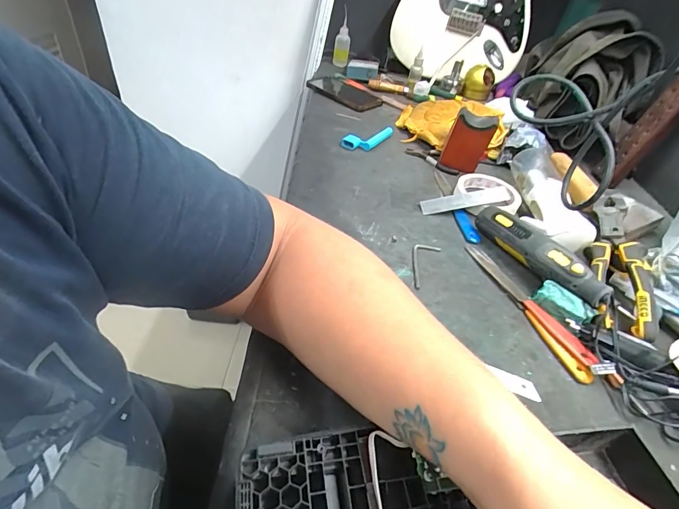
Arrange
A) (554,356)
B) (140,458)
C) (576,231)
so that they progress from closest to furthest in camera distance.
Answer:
(140,458) → (554,356) → (576,231)

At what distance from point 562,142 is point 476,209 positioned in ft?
1.000

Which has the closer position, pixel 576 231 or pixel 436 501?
pixel 436 501

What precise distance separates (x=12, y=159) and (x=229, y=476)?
0.229 meters

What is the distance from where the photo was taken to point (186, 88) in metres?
1.144

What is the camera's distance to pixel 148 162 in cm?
23.8

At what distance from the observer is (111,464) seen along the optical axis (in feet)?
0.934

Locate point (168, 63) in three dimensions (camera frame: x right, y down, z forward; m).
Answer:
(-0.503, -0.561, 1.122)

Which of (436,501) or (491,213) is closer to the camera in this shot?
(436,501)

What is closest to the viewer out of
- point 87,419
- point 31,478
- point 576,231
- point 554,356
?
point 31,478

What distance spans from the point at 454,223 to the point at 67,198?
44.0cm

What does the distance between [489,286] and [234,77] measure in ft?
3.187

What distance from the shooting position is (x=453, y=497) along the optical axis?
0.765 feet

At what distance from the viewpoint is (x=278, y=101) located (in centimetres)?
106.2

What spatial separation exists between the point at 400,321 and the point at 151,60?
4.037 feet

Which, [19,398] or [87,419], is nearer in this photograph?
[19,398]

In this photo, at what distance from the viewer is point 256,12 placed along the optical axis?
984mm

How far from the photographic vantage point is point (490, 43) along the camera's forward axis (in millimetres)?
916

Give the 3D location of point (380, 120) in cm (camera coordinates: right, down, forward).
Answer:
(8.0, -26.5, 75.7)

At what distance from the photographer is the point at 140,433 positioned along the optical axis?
0.341 metres

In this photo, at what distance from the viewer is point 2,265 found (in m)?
0.173

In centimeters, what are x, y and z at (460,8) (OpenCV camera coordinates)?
(27.9, -56.5, 87.9)

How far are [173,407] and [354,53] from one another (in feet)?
3.403
